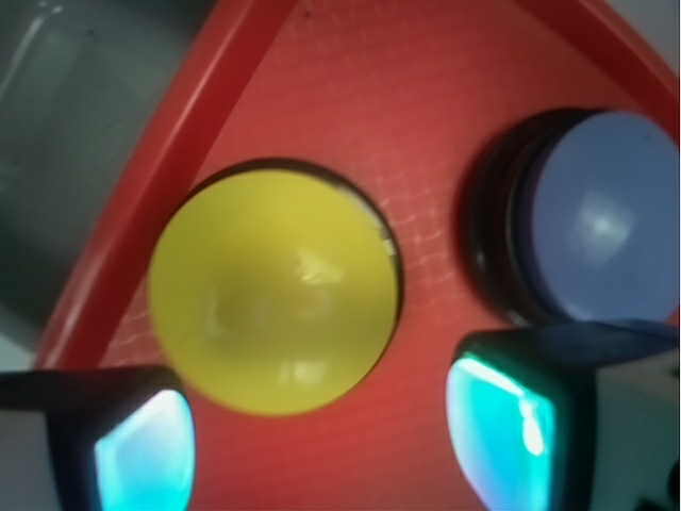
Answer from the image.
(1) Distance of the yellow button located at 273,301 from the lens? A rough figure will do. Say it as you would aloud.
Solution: ninety-nine millimetres
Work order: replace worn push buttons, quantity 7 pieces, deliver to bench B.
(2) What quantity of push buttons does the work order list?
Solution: 7 pieces
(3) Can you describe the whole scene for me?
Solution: A red tray with raised edges holds two round, dark-rimmed objects, one with a yellow top and one with a blue-purple top. Two gripper fingers with glowing blue-green pads reach in from the bottom of the view. A grey surface shows beyond the tray on the left.
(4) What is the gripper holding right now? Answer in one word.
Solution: Nothing
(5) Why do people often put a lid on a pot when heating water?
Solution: A lid keeps heat in, so the water boils sooner.
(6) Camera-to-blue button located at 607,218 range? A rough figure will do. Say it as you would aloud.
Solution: one hundred millimetres
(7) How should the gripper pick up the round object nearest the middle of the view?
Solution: Grip gently by its sides
